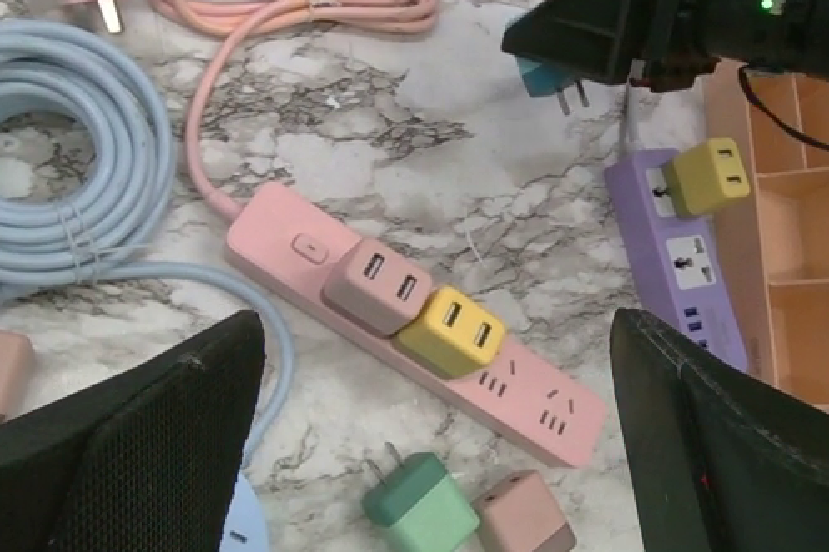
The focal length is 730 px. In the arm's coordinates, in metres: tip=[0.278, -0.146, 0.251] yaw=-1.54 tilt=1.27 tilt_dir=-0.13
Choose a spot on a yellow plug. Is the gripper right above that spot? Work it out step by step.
Yellow plug: pixel (452, 337)
Going straight down, the gripper lands at: (235, 427)
Offset right in the picture ≈ 0.081 m
Offset up in the picture ≈ 0.037 m
Picture right, in the arm's axes = (cos(yaw), sin(yaw)) = (cos(-1.54), sin(-1.54)) = (0.031, -1.000)
Picture up, in the arm's axes = (-sin(yaw), cos(yaw)) = (1.000, 0.031)
Move = offset right * picture right + offset up * picture up = 0.081 * (0.031, -1.000) + 0.037 * (1.000, 0.031) = (0.040, -0.080) m
New position = tip + move = (0.278, -0.146) + (0.040, -0.080) = (0.318, -0.226) m
Distance to move = sqrt(0.040^2 + (-0.080)^2) = 0.089 m
Lined up (within 0.02 m)? 0.089 >= 0.02, so no
